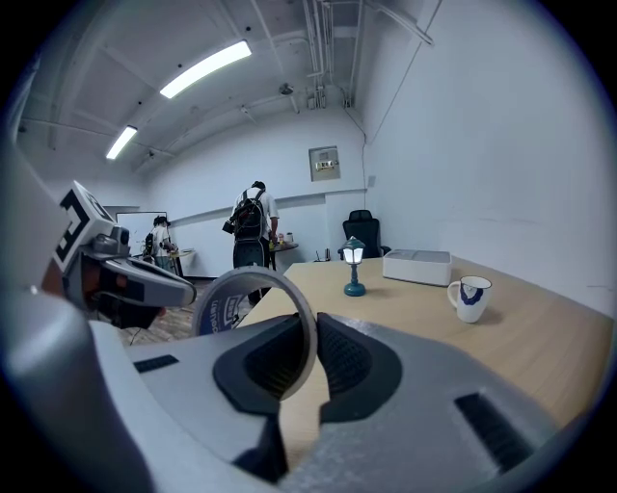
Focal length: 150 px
[request] Give the depth of the point at (325, 273) relative to the camera. In feet, please. Roughly is fine.
[reply] 2
[request] Which of the point at (270, 135) or the point at (282, 296) is the shorter distance from the camera?
[reply] point at (282, 296)
[request] What depth does the camera see the point at (192, 271) at? In feet, please. Roughly is fine.
[reply] 9
[request] Find the depth of the point at (293, 224). In feet, please. Roughly is fine.
[reply] 8
[request] How much greater is the camera distance to the point at (336, 122) than to the point at (327, 308)? In feet, please. Roughly is fine.
[reply] 5
[request] The point at (327, 308) and the point at (336, 122): distance? In feet, please. Roughly is fine.
[reply] 9
